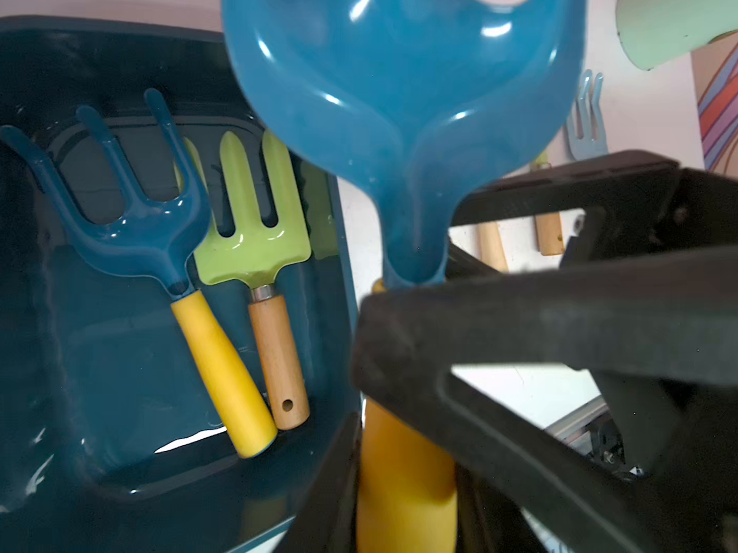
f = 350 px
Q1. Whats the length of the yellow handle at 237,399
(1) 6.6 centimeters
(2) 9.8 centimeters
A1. 2

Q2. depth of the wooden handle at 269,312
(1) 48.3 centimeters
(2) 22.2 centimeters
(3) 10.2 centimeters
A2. 2

